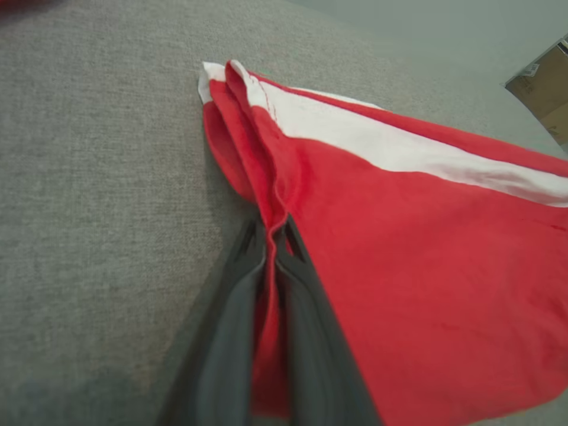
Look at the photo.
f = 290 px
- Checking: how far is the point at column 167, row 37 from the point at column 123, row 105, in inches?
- 2.2 in
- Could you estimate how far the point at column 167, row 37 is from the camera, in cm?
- 14.3 cm
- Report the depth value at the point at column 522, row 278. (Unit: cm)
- 17.9 cm
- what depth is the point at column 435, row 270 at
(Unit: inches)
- 5.9 in
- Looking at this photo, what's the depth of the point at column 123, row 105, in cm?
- 11.3 cm
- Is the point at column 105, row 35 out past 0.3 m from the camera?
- No
